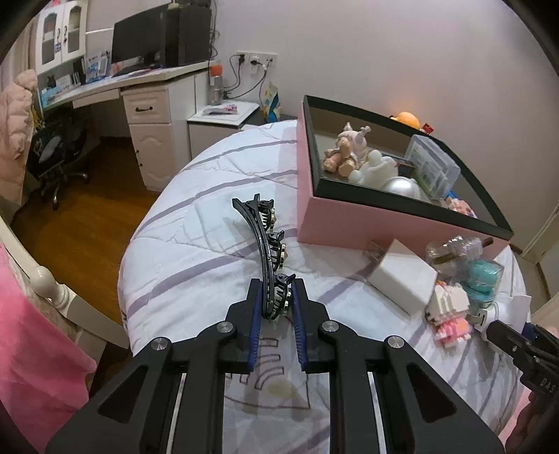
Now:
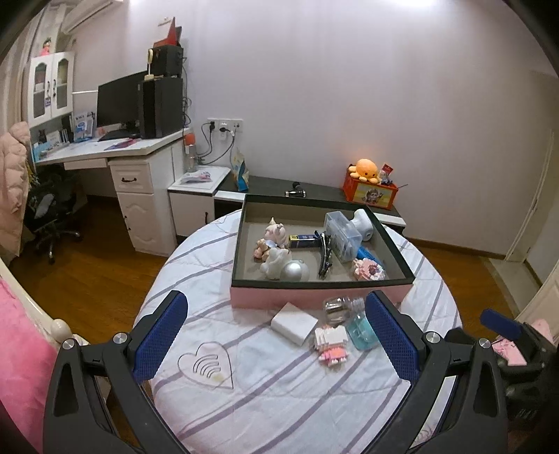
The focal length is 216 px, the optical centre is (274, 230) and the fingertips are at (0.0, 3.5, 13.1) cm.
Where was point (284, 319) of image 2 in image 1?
[395, 266]
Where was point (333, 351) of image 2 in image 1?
[457, 323]
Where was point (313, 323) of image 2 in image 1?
[433, 276]
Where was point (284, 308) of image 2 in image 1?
[393, 247]
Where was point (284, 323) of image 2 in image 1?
[395, 272]
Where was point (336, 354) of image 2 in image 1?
[462, 329]
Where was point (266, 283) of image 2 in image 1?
[377, 193]
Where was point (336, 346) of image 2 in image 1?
[460, 316]
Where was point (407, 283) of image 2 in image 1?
[505, 237]
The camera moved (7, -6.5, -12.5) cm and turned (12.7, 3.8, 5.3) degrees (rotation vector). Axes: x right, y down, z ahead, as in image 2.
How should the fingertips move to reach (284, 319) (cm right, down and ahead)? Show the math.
Match in image 1: (395, 266)
Lens distortion: too large to triangulate
Depth by eye ≈ 25.7 cm
Right of the camera ≈ 1.3 cm
Down from the camera ≈ 11.4 cm
Offset = (right, down, depth) − fingertips = (1.3, 11.4, 25.7) − (0.0, 3.5, 13.1) = (1.3, 7.9, 12.6) cm
If I closed now, would that point be between the fingertips? no
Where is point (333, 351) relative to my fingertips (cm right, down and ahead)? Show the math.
Match in image 1: (457, 323)
Lens distortion: too large to triangulate
Depth by eye ≈ 22.5 cm
Right of the camera ≈ 7.1 cm
Down from the camera ≈ 14.7 cm
Offset = (right, down, depth) − fingertips = (7.1, 14.7, 22.5) − (0.0, 3.5, 13.1) = (7.1, 11.2, 9.4) cm
If I closed now, would that point be between the fingertips? no
